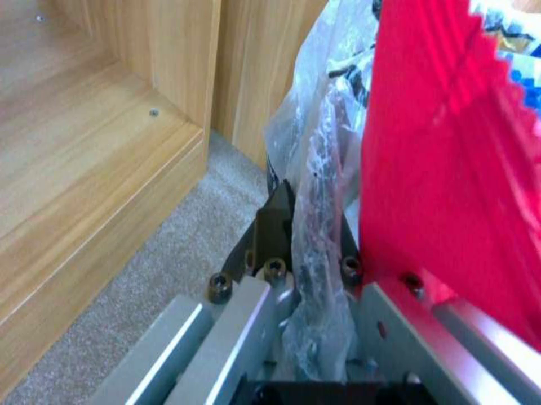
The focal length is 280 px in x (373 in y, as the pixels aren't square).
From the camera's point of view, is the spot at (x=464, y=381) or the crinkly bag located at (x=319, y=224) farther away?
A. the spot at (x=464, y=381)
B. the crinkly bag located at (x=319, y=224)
B
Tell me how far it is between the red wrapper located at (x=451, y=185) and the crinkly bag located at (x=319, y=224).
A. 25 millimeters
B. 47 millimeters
B
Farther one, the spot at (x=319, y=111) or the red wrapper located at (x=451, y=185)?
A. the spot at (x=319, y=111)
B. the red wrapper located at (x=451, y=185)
A
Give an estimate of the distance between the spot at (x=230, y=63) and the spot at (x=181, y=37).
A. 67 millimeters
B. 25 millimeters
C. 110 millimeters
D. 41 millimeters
C
